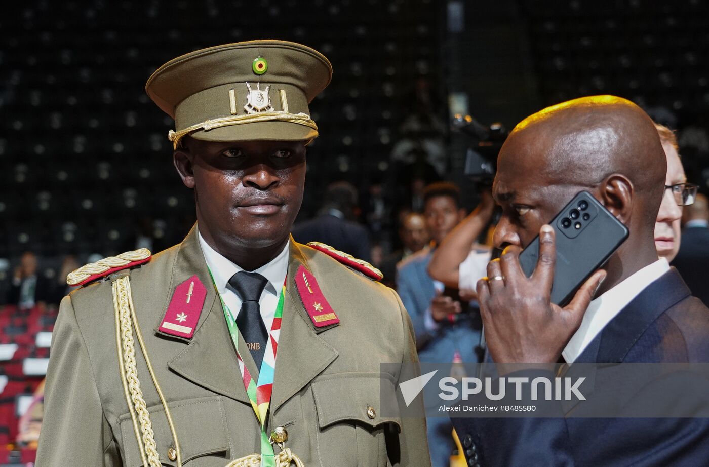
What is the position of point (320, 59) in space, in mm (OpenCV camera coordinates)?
(-67, -349, 1483)

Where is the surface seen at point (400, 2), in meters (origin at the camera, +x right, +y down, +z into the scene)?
(0.70, -3.50, 11.23)

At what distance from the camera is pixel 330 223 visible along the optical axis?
4.18m

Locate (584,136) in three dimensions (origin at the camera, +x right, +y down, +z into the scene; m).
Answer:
(0.35, -0.15, 1.14)

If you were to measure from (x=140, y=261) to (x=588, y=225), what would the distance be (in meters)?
0.90

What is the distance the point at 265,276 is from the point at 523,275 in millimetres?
588

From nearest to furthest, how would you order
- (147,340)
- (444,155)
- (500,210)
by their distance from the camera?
(147,340) < (500,210) < (444,155)

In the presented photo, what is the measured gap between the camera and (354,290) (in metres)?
1.63

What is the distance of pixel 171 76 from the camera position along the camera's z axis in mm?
1405

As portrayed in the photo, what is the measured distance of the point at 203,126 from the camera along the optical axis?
137 cm

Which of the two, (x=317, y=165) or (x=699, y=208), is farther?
(x=317, y=165)

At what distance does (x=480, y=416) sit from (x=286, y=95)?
0.71 m

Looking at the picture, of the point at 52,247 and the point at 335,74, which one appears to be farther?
the point at 335,74

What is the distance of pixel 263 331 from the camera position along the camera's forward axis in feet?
4.76

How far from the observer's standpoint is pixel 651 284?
1.17 m

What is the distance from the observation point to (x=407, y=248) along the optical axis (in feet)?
18.8

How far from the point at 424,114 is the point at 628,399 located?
7.62 meters

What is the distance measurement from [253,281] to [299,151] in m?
0.27

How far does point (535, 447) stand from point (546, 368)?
11 cm

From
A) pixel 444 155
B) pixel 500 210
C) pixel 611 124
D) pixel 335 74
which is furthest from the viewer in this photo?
pixel 335 74

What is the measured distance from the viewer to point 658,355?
1.11m

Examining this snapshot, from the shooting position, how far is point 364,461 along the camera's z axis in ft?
4.64
